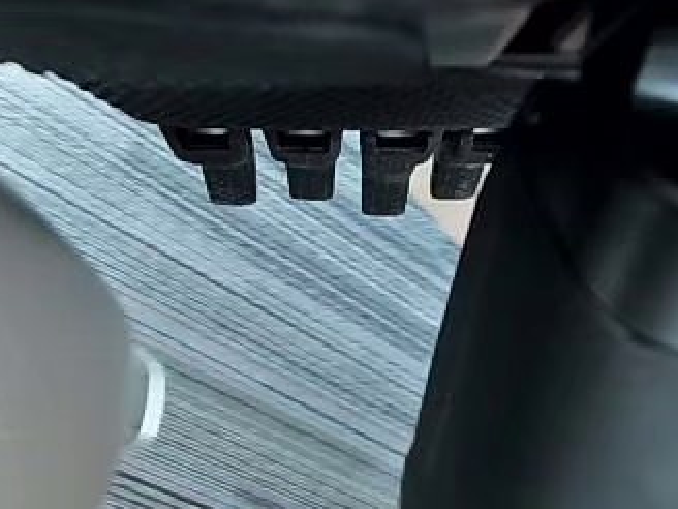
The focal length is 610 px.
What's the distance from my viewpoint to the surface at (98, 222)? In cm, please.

Maybe 53.3 centimetres.

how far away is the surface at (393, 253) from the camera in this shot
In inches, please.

The depth is 26.0 inches.

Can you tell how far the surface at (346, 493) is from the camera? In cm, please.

The depth is 59.8 centimetres.

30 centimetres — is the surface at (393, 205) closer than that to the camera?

yes

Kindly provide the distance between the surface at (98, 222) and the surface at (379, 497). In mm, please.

It comes to 378 millimetres.

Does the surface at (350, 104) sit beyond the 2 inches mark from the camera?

yes

